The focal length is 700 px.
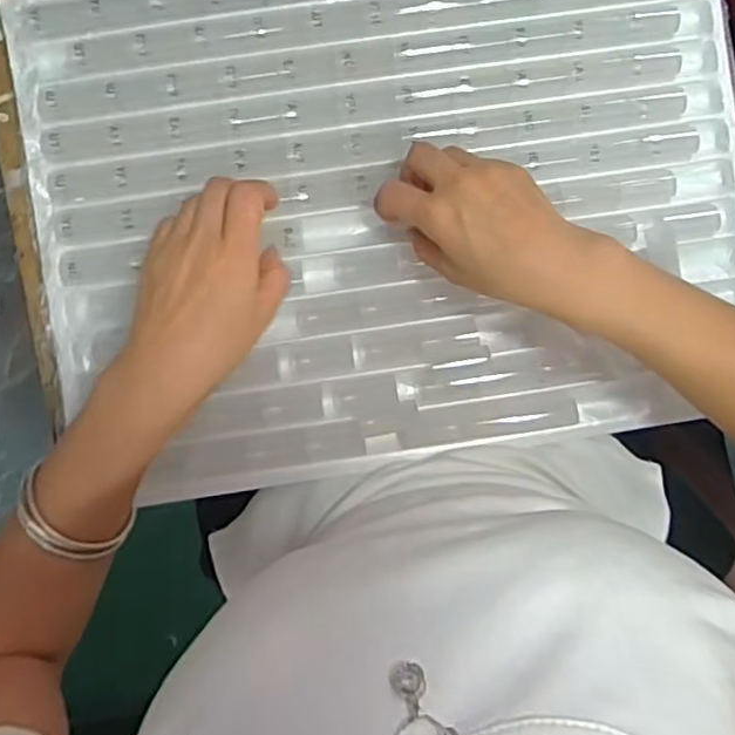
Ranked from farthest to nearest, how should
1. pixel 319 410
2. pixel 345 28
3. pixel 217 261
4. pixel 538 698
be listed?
pixel 319 410
pixel 345 28
pixel 217 261
pixel 538 698

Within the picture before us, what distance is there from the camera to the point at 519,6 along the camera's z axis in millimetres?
409

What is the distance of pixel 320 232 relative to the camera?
0.456 meters

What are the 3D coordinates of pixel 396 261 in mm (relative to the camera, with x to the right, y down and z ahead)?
(20, -72, 455)

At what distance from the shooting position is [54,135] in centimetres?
42.7

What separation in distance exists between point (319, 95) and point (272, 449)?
0.231 metres

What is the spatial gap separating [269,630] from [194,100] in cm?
31.1

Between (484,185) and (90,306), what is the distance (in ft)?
0.860

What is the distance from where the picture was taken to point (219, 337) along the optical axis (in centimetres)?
36.3

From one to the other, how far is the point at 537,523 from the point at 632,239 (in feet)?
0.786

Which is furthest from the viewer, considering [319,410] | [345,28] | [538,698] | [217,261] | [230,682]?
[319,410]

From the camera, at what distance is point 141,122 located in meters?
0.425

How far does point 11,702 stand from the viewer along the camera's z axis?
37.6 cm

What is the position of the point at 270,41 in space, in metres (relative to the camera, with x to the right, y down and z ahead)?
(-0.063, -0.209, 0.417)

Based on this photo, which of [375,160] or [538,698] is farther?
[375,160]

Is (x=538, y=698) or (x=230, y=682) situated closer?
(x=538, y=698)

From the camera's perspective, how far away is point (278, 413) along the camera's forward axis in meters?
0.469

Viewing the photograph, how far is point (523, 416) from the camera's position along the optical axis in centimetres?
47.2

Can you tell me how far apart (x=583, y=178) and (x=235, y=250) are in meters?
0.231

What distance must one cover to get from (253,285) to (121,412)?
3.49 inches

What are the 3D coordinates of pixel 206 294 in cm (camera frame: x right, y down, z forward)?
(-8.1, -4.0, 35.7)

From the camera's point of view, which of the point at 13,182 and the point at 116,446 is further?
the point at 13,182

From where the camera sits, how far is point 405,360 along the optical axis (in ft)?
1.522
